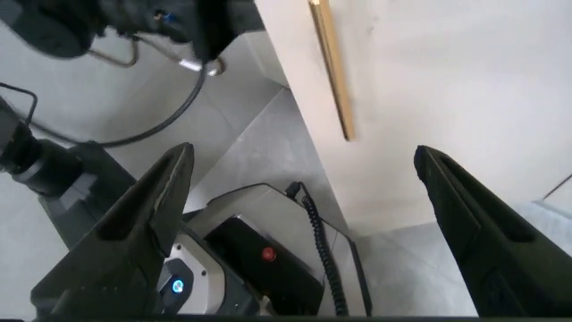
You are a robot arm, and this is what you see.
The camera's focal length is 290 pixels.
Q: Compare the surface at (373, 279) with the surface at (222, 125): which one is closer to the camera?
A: surface at (373, 279)
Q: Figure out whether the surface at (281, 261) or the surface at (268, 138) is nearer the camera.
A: surface at (281, 261)
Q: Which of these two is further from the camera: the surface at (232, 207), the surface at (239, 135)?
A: surface at (239, 135)
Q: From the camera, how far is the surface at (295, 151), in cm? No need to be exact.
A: 96
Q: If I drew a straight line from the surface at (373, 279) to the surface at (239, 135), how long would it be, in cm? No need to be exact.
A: 66
